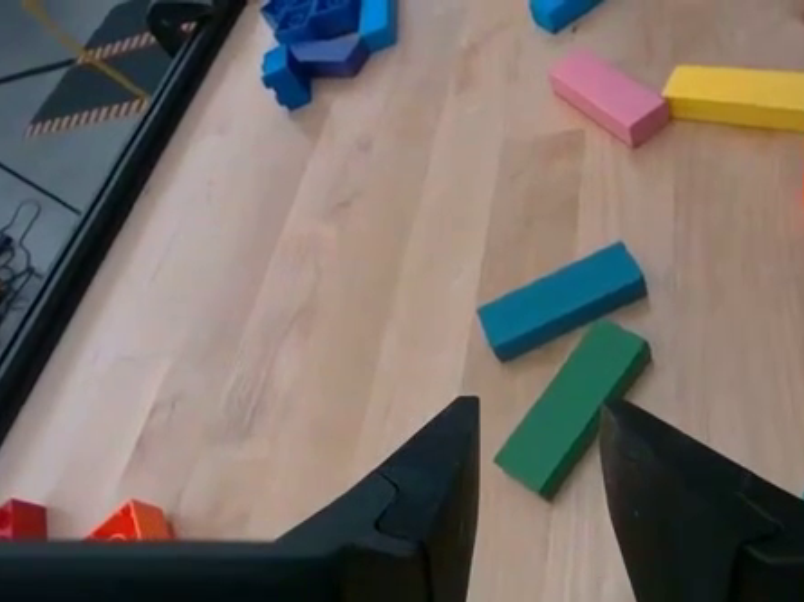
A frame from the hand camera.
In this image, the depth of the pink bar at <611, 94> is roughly 12.1 inches.
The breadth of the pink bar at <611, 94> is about 1.2 inches.
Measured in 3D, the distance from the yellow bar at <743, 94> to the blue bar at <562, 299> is 5.4 inches.
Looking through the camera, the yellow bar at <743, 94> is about 11.0 inches away.
